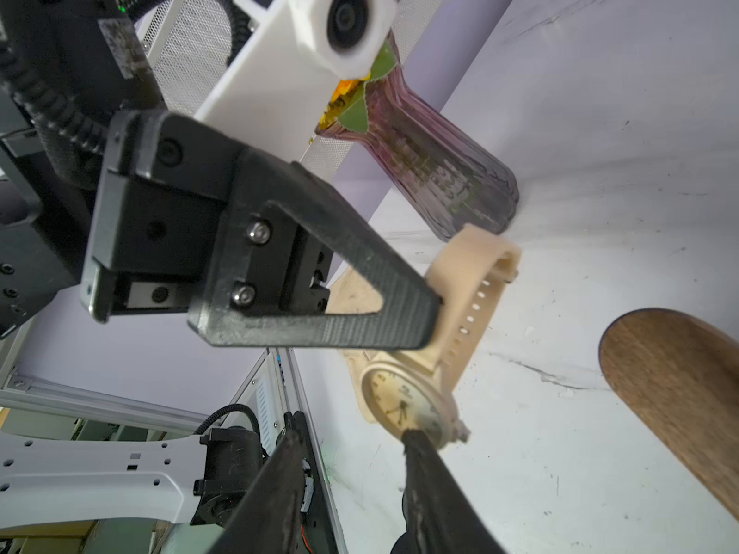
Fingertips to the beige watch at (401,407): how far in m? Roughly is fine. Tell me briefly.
Close to 0.02 m.
